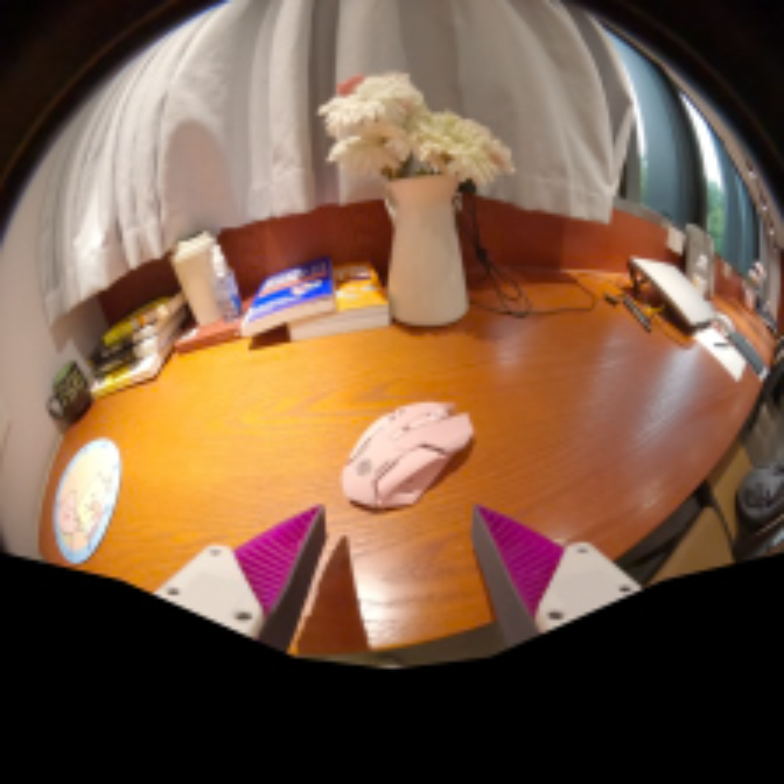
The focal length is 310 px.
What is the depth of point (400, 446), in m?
0.232
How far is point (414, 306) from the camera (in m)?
0.420
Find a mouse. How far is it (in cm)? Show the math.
Position in the image: (404, 449)
Opposite edges: (372, 424), (435, 479)
Size in the image = sqrt((435 - 372)^2 + (479 - 424)^2) = 84 px
Real size: about 6.8 cm
Depth = focal length * real size / size in the image = 310 * 6.8 / 84 = 25.1 cm
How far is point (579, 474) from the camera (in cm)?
23.4
